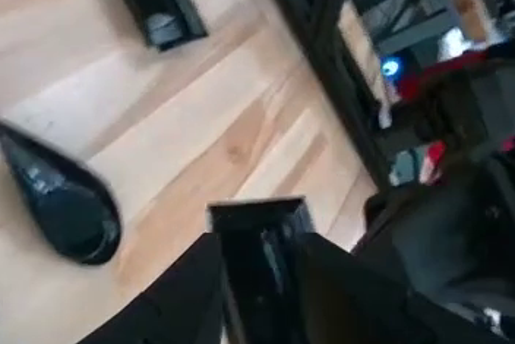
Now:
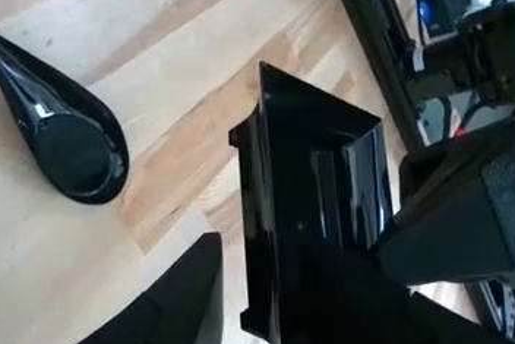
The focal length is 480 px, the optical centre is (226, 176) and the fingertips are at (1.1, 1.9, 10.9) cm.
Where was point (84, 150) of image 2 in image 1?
[81, 217]
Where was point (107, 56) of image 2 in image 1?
[101, 133]
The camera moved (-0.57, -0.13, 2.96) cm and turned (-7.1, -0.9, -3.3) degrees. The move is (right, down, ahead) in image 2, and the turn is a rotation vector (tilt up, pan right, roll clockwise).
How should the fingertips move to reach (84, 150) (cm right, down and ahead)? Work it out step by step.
Match in image 1: (81, 217)
Lens distortion: small
Corrected for the turn = (81, 217) rotated by (7.1, 0.9, 3.3) degrees = (89, 149)
Disparity in x = 89 − 84 = 5 px, too small to triangulate
Depth ≈ 22.4 cm
Right of the camera = (x − centre x) × depth ÷ focal length = (84 − 226) × 22.4 ÷ 480 = -6.6 cm
Down from the camera = (y − centre y) × depth ÷ focal length = (150 − 176) × 22.4 ÷ 480 = -1.2 cm
From the fingertips = (right, down, depth) − fingertips = (-6.6, -1.2, 22.4) − (1.1, 1.9, 10.9) = (-7.7, -3.1, 11.5) cm
Is that point where the fingertips would close? no
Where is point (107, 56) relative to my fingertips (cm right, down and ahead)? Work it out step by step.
Match in image 1: (101, 133)
Lens distortion: small
Corrected for the turn = (101, 133) rotated by (7.1, 0.9, 3.3) degrees = (111, 65)
Disparity in y = 65 − 56 = 9 px, too small to triangulate
Depth ≈ 25.3 cm
Right of the camera = (x − centre x) × depth ÷ focal length = (107 − 226) × 25.3 ÷ 480 = -6.3 cm
Down from the camera = (y − centre y) × depth ÷ focal length = (56 − 176) × 25.3 ÷ 480 = -6.3 cm
From the fingertips = (right, down, depth) − fingertips = (-6.3, -6.3, 25.3) − (1.1, 1.9, 10.9) = (-7.4, -8.2, 14.4) cm
Is that point where the fingertips would close? no
